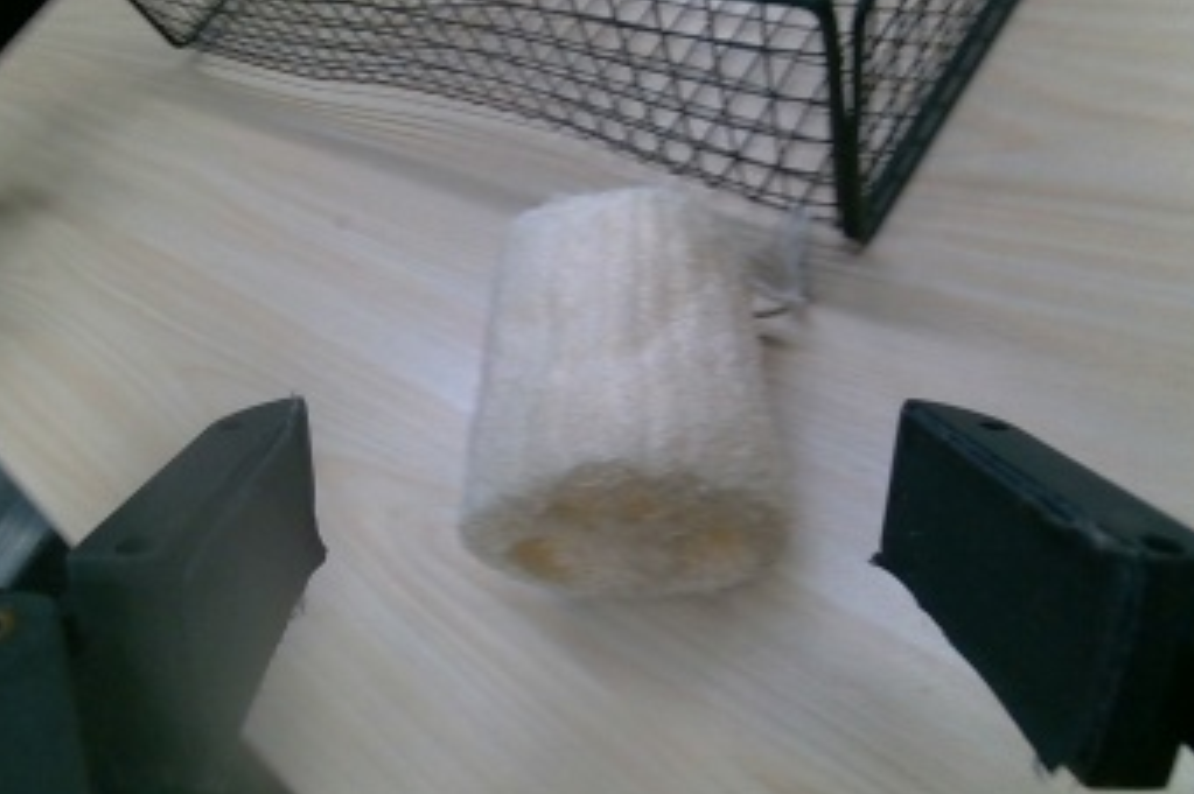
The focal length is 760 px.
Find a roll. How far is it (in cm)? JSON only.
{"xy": [625, 393], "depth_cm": 13.6}
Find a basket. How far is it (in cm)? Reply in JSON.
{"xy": [632, 61], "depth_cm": 26.5}
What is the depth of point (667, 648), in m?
0.17
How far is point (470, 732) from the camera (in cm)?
18.3
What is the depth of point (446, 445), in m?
0.22
